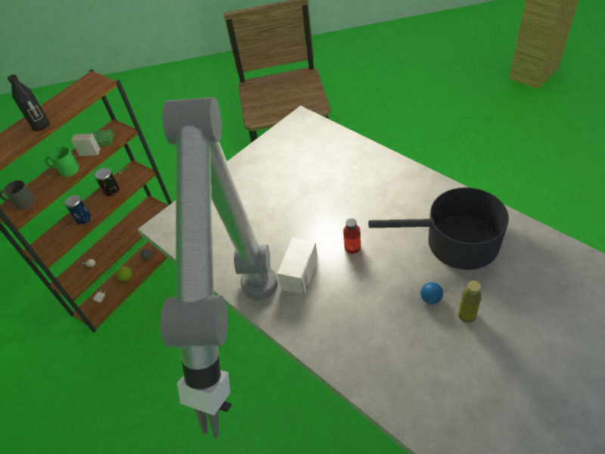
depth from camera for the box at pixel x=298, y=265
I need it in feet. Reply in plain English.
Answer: Roughly 4.7 ft.
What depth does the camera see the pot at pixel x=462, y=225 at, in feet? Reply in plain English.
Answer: The pot at pixel x=462, y=225 sits about 5.1 ft away.
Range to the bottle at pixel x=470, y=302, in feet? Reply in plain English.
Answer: Roughly 4.2 ft.
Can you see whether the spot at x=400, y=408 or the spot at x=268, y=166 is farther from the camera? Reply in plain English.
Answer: My answer is the spot at x=268, y=166.
